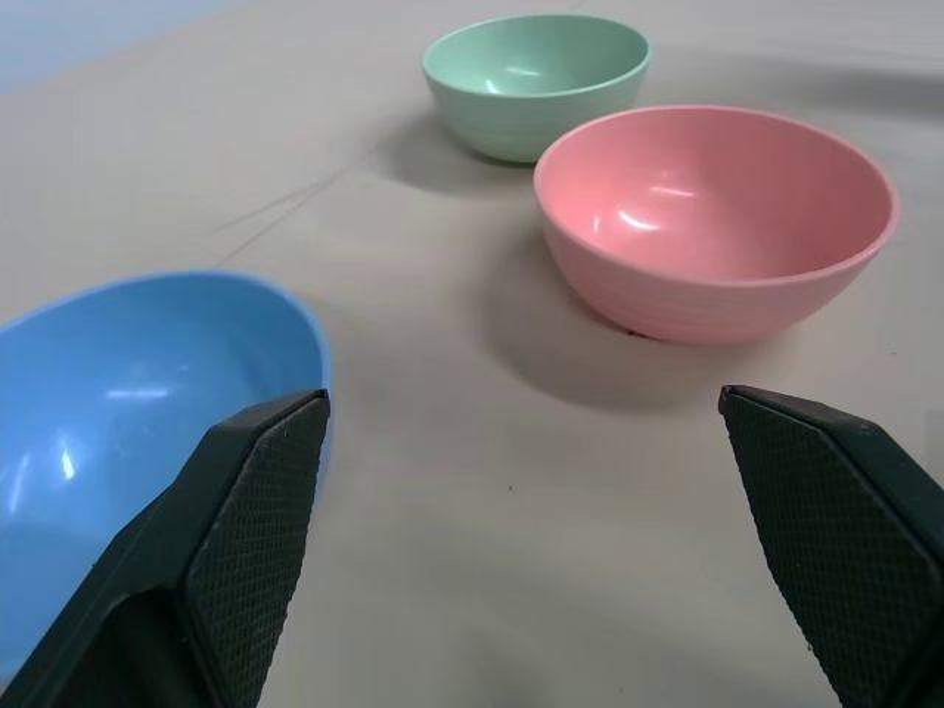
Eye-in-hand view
### If the robot picked up the pink bowl at (714, 220), which way would it have to carry it in the image to reach the blue bowl at (134, 443), down or up?
down

### Which way, left or right, should the blue bowl at (134, 443) be dragged across the image to reach the pink bowl at (714, 220)?
right

### Should the blue bowl at (134, 443) go down or up in the frame in order to reach the green bowl at (534, 81)?
up

### If you use the pink bowl at (714, 220) as a reference, is the green bowl at (534, 81) on the left or the right in the photo?
left

### Is the 250mm opening of the gripper too small for the pink bowl at (714, 220)? Write 1 for yes and 0 for no.
0

### Relative to the camera, is the blue bowl at (134, 443) closer or farther than the green bowl at (534, 81)?
closer

